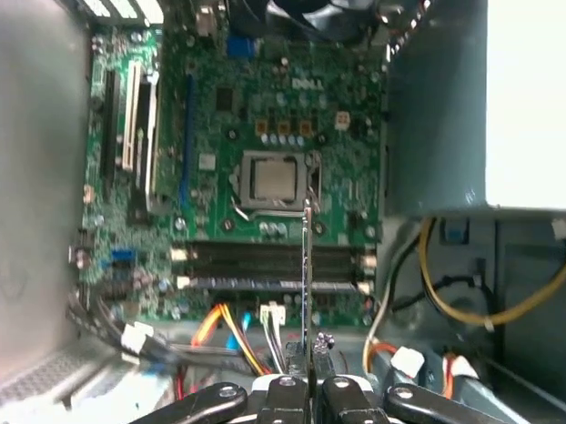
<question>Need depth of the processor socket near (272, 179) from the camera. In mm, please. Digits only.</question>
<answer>296</answer>
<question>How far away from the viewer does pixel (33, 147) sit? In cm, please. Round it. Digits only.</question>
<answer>24</answer>
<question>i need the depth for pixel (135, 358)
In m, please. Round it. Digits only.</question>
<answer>0.26</answer>
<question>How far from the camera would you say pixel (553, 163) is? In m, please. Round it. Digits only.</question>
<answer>0.16</answer>
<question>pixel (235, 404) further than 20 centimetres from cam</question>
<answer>nope</answer>
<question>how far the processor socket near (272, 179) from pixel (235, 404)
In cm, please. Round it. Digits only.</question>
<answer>22</answer>
